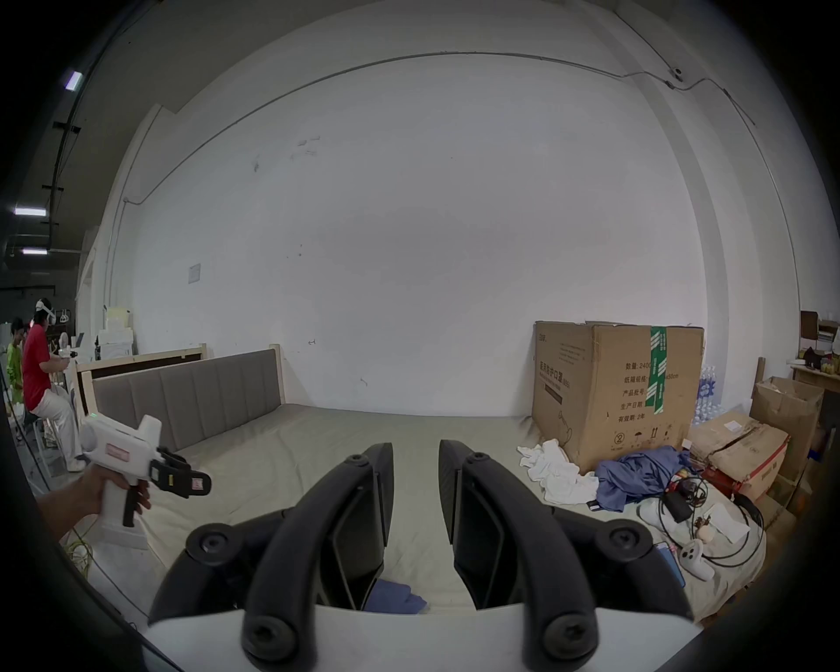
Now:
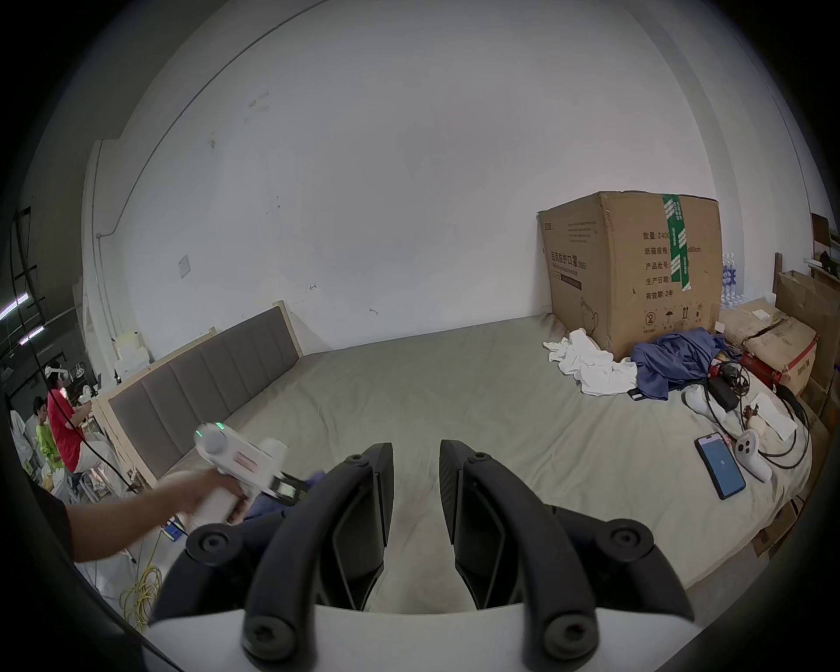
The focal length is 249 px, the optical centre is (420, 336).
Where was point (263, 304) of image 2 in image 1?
[259, 341]
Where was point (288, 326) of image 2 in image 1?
[278, 370]
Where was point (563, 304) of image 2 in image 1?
[543, 412]
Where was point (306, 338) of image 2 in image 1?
[293, 388]
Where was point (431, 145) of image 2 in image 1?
[454, 239]
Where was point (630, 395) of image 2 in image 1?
[588, 506]
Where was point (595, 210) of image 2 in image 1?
[586, 339]
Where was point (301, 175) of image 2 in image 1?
[329, 232]
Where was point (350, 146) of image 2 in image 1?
[381, 220]
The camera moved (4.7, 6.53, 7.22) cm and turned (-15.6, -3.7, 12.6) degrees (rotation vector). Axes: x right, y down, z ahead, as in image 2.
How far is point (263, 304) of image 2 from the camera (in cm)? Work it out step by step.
Same point in image 1: (259, 341)
Lens distortion: too large to triangulate
Depth by eye ≈ 145.2 cm
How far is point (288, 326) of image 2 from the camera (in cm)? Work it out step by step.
Same point in image 1: (278, 370)
Lens distortion: too large to triangulate
Depth by eye ≈ 141.8 cm
